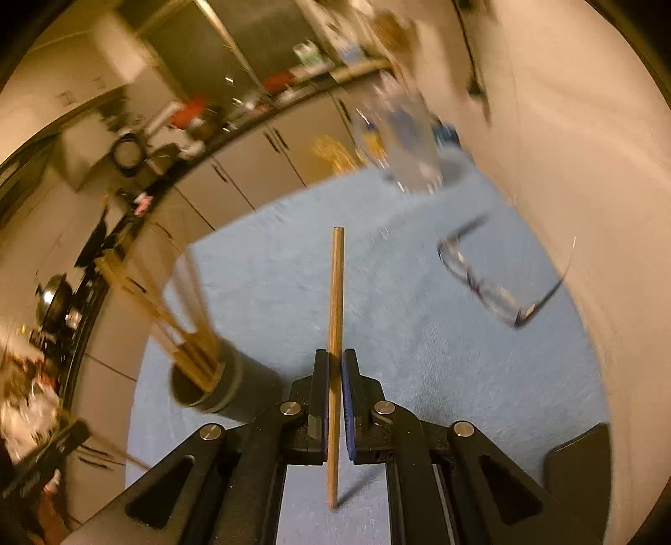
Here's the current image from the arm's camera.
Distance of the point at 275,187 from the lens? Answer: 141.1 cm
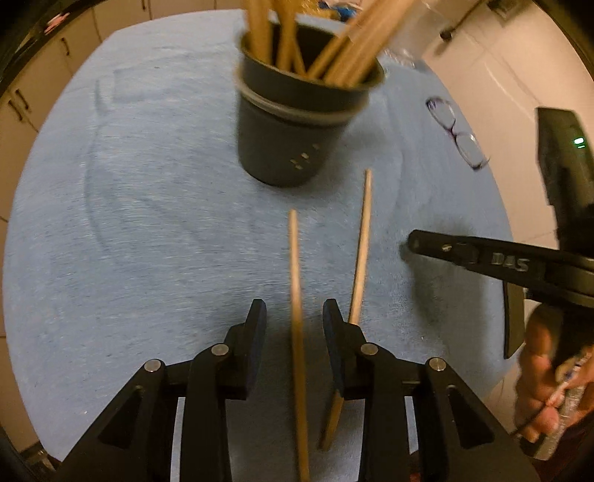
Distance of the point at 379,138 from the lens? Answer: 21.0 cm
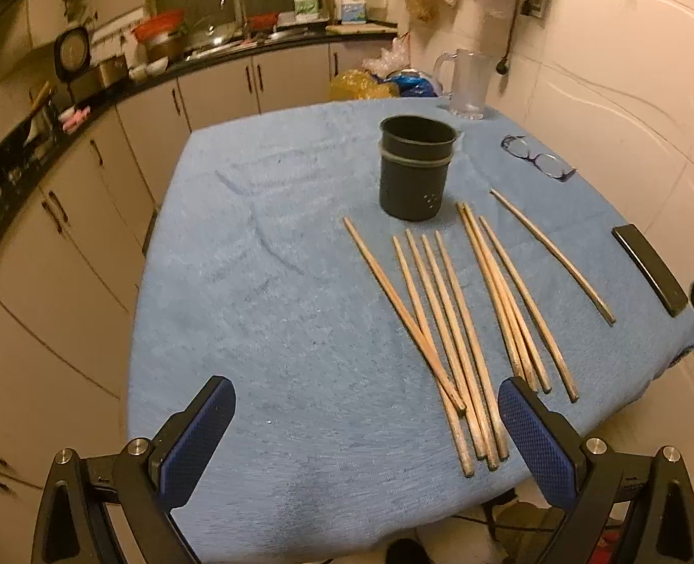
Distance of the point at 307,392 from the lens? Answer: 21.9 cm
